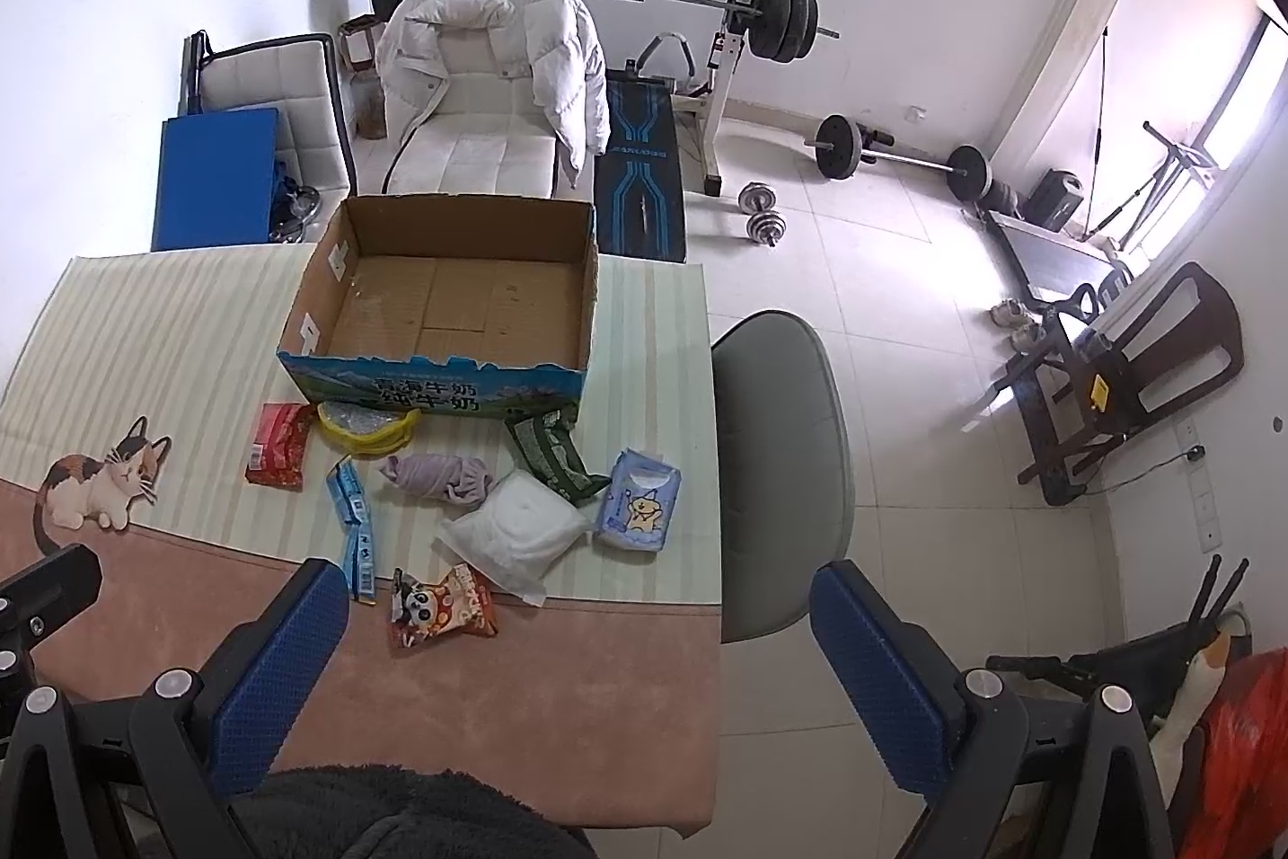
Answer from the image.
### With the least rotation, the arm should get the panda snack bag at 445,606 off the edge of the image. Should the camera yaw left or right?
right

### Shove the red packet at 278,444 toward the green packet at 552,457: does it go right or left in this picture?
right

